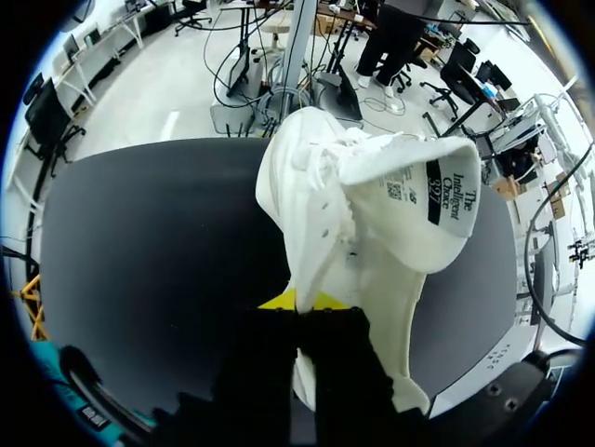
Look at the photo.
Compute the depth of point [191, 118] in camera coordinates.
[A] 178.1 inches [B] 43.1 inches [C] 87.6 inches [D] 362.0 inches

[B]

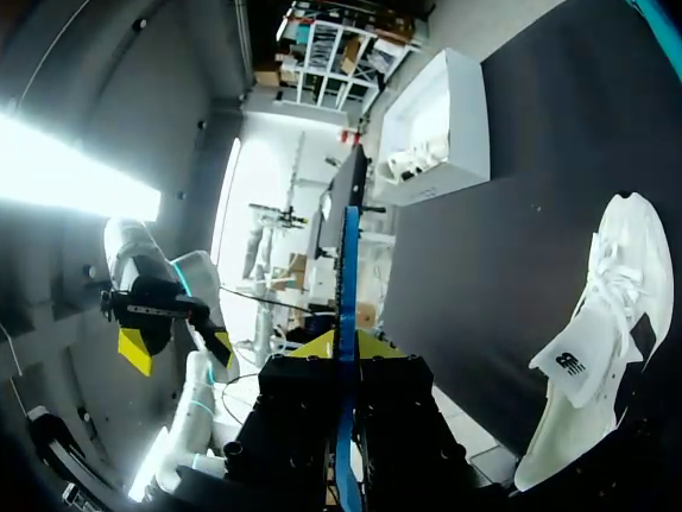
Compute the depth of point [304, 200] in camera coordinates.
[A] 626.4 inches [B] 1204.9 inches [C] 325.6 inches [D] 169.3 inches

[D]

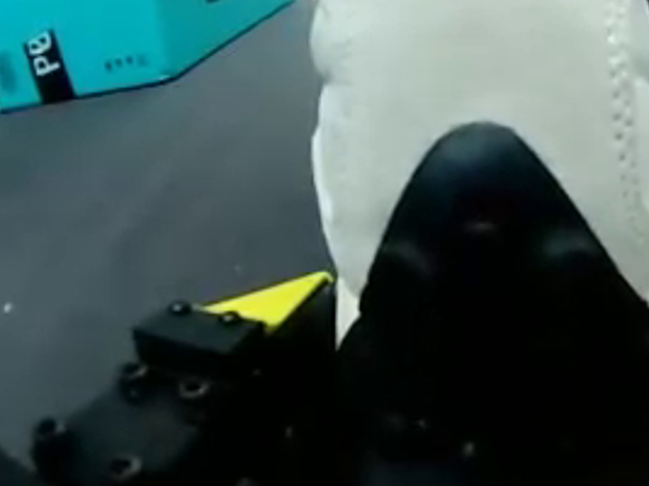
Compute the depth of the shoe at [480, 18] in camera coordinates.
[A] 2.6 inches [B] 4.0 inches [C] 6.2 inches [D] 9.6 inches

[A]

